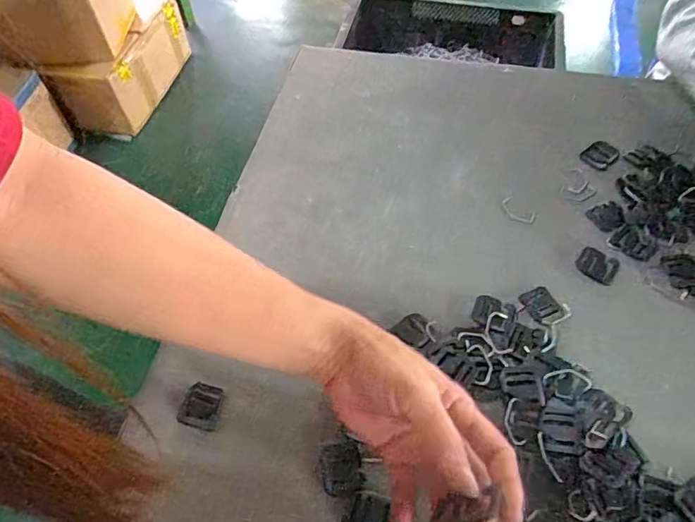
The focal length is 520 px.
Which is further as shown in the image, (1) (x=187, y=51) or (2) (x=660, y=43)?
(1) (x=187, y=51)

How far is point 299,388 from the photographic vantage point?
42.2 cm

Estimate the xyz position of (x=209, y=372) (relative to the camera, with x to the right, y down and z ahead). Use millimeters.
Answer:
(-115, 93, 438)

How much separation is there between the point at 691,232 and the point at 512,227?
168mm

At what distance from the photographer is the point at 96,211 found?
0.907 ft

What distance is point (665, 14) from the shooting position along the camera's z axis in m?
0.59

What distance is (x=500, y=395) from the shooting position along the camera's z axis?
42.0cm

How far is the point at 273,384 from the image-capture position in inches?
16.78

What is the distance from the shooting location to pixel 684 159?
21.50 inches

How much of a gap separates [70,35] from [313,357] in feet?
4.51

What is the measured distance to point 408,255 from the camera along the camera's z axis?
51.3 cm

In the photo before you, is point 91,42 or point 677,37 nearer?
point 677,37

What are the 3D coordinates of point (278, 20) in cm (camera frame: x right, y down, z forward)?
(-25.3, -87.3, 190.9)

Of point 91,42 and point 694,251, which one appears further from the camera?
point 91,42

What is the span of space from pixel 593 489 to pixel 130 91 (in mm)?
1455

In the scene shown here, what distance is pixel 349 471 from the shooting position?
1.282 ft

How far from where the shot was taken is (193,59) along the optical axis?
177.4 cm

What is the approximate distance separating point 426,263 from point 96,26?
1241mm

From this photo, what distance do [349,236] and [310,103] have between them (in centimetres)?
21.6

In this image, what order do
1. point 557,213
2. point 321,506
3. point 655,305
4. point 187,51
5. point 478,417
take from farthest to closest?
1. point 187,51
2. point 557,213
3. point 655,305
4. point 321,506
5. point 478,417

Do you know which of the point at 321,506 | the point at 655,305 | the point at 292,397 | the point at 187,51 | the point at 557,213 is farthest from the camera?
the point at 187,51

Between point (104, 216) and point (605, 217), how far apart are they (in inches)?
17.90

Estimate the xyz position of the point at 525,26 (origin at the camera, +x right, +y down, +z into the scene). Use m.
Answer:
(0.299, -0.393, 0.880)
